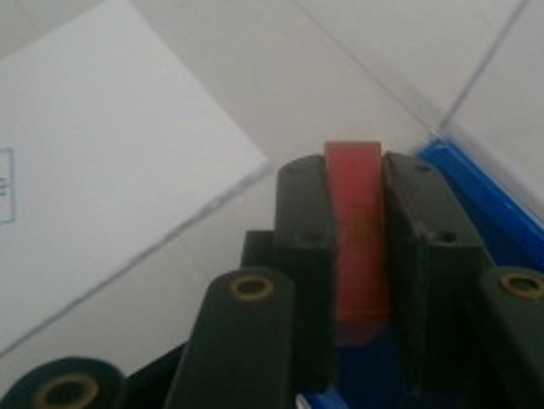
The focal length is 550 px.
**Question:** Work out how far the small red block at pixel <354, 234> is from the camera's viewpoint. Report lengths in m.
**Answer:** 0.097

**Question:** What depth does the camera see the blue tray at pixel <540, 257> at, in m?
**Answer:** 0.150

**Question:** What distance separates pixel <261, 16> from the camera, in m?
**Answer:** 0.217

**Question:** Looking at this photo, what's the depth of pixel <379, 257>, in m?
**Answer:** 0.094

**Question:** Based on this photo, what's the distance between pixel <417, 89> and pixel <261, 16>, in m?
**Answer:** 0.070

